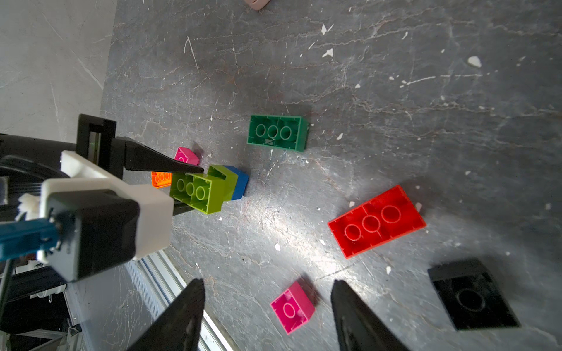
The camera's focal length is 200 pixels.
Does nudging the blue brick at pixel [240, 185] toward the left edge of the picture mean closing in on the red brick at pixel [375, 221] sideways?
no
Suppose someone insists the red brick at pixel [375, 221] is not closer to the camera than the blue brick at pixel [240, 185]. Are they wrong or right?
wrong
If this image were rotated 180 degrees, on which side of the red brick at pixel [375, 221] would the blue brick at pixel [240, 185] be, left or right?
right
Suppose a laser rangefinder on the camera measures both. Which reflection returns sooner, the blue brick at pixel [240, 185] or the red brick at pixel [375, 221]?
the red brick
